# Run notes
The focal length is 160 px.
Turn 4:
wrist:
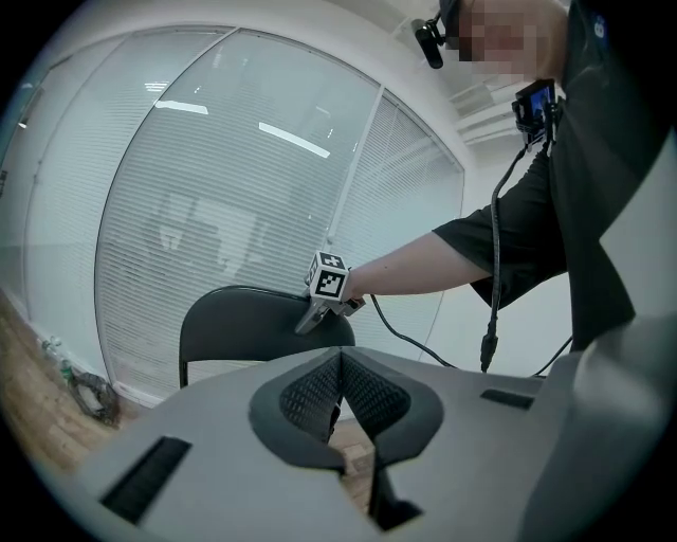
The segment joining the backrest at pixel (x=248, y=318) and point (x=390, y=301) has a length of 87 centimetres.
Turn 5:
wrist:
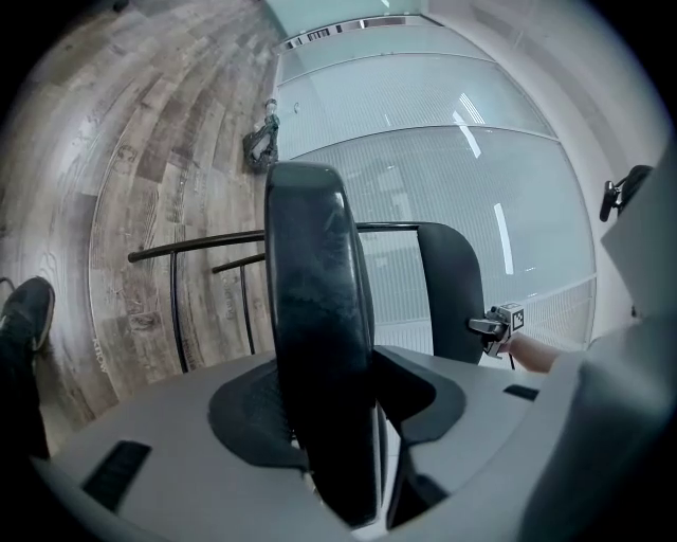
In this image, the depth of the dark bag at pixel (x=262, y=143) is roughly 77 centimetres.
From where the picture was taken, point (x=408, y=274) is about 79 centimetres away.
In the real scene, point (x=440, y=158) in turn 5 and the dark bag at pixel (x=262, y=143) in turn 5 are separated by 106 centimetres, point to point.
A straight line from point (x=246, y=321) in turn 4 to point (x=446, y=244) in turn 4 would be 43 centimetres long.
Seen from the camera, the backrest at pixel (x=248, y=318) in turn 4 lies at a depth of 32 centimetres.
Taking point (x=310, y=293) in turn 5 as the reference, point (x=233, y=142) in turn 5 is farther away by 57 centimetres.
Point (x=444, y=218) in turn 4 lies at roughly 116 centimetres from the camera.
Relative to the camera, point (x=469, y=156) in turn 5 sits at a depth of 67 centimetres.
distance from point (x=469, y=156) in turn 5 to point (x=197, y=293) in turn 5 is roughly 152 centimetres
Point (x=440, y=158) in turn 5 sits 72 centimetres from the camera.
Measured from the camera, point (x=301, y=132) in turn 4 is 64 centimetres away.
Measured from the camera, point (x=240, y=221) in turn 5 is 73 centimetres away.
